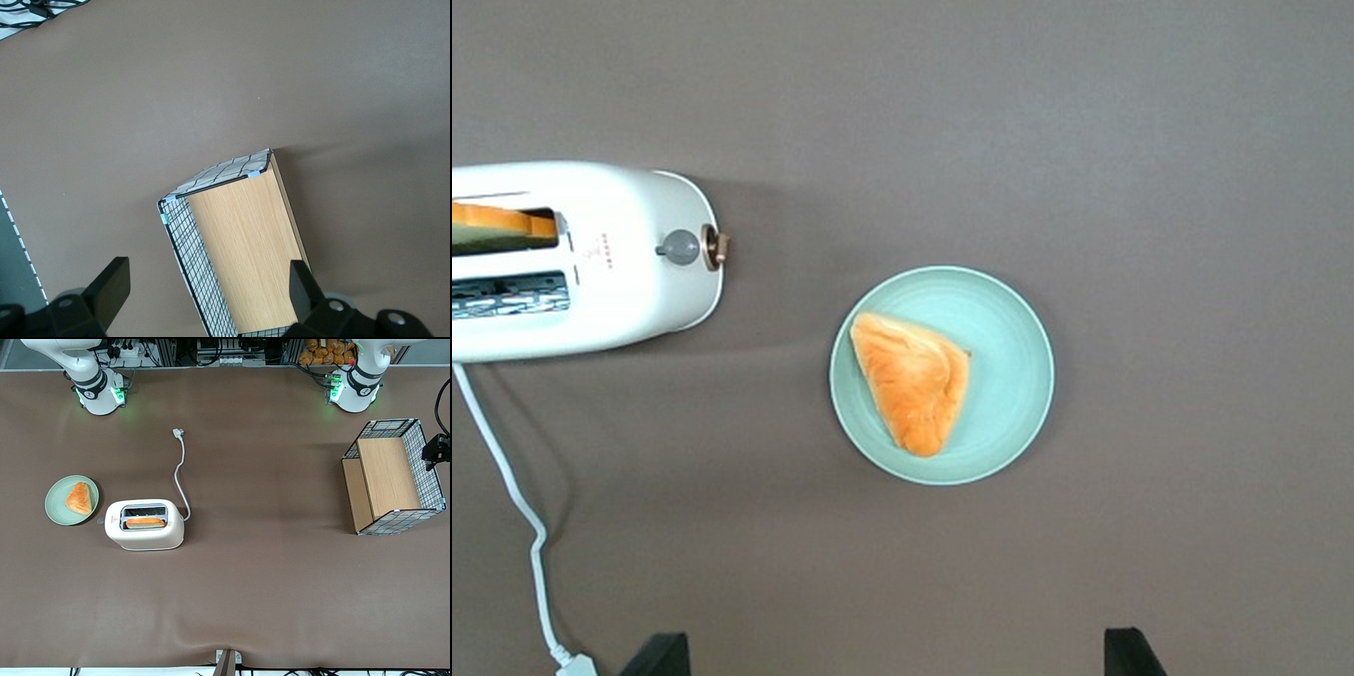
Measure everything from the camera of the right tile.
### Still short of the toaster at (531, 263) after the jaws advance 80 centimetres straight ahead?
nope

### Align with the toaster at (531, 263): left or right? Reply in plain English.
In the photo, the toaster at (531, 263) is found to the left of the gripper.

